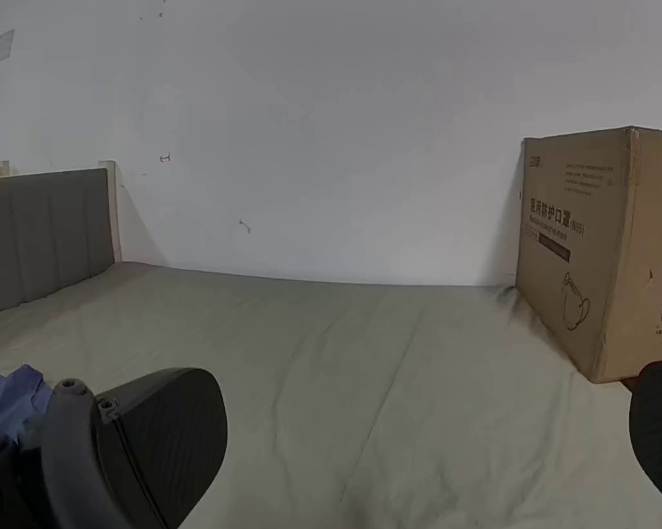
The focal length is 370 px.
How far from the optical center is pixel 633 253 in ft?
1.576

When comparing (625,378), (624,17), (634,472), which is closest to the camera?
(634,472)

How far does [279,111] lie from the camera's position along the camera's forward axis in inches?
44.33

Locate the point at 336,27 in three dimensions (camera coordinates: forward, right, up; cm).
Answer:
(101.2, -2.0, 74.7)

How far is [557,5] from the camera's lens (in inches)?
32.56

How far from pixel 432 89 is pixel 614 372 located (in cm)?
93.7

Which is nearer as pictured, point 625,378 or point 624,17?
point 625,378

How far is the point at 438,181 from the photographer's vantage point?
3.583ft

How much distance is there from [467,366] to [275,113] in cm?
93.7

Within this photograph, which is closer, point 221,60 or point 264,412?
point 264,412

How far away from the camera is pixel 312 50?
1049 mm

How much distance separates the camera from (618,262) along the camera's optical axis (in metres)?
0.496

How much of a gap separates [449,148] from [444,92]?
0.601ft

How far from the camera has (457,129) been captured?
1.033m

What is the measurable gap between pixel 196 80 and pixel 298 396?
3.544 feet

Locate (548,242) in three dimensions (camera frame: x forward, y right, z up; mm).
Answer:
(833, 557, 39)

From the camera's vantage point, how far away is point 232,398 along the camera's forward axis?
2.067 feet

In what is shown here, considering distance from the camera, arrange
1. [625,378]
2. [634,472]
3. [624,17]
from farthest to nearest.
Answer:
[624,17]
[625,378]
[634,472]

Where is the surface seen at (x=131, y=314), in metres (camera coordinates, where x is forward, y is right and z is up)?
(0.926, -0.546, -0.154)

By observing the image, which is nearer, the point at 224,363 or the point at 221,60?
the point at 224,363

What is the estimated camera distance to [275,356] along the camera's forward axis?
77.1cm

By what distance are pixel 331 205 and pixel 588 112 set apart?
3.043 ft

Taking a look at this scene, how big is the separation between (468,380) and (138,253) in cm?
128.5
